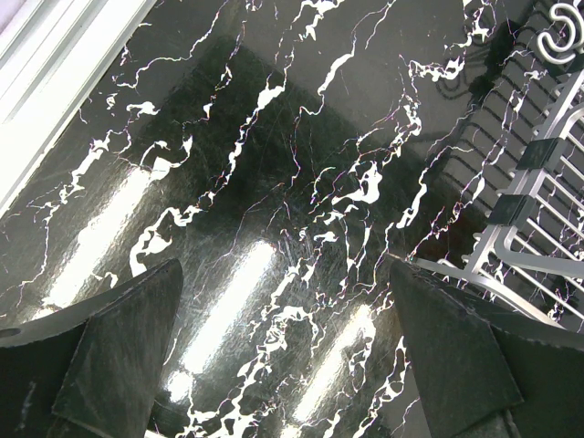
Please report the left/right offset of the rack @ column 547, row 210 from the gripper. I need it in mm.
Roughly 295 mm to the right.
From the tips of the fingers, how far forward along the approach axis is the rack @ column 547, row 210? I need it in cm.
The rack @ column 547, row 210: 19.5 cm.
